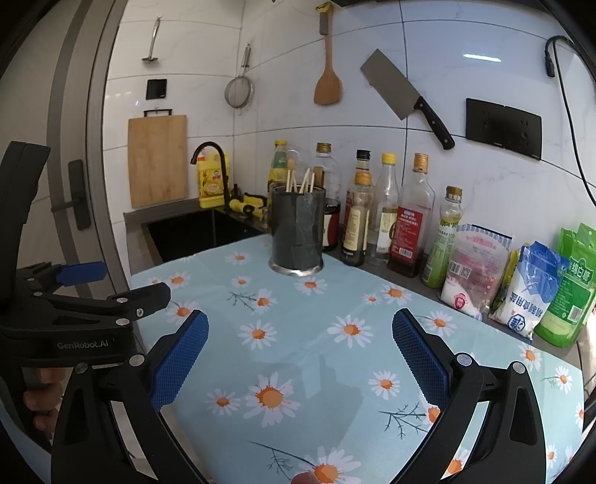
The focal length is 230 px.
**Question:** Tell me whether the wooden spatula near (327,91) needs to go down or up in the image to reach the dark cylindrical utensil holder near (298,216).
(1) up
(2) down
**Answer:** 2

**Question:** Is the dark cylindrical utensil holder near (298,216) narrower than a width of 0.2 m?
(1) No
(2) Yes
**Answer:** 2

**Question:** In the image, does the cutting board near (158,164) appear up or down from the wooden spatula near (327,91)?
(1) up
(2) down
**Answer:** 2

